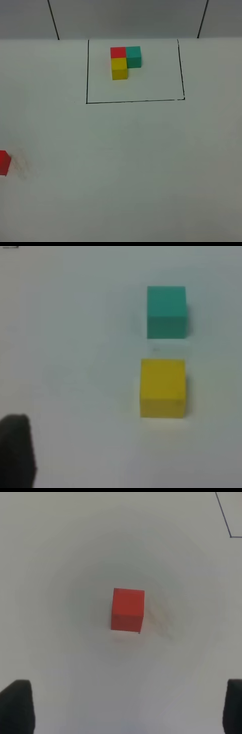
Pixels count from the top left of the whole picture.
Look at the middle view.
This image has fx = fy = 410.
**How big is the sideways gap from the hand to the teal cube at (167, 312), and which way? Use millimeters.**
Right by 22 millimeters

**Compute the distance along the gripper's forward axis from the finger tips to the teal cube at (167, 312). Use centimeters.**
28.5 centimeters

